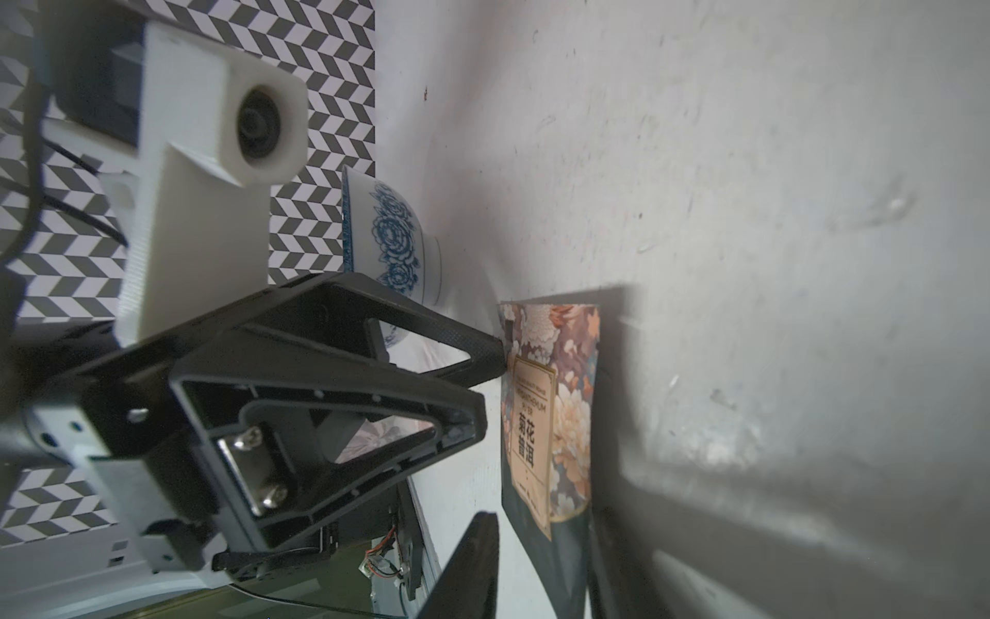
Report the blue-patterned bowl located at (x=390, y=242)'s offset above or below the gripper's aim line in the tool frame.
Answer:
0.040 metres up
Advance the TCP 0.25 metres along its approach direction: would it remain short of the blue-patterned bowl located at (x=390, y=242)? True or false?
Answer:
false
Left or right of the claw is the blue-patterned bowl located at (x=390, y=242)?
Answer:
left
